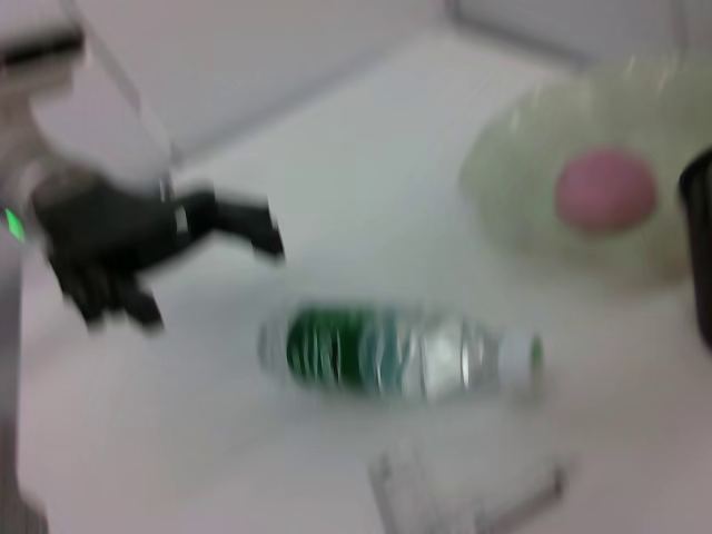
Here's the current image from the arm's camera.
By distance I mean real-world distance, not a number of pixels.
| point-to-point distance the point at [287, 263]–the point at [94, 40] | 36.0 cm. |
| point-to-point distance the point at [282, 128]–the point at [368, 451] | 51.1 cm. |
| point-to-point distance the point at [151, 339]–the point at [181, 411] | 10.4 cm. |
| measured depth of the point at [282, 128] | 81.5 cm. |
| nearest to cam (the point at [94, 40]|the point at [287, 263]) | The point at [287, 263]. |
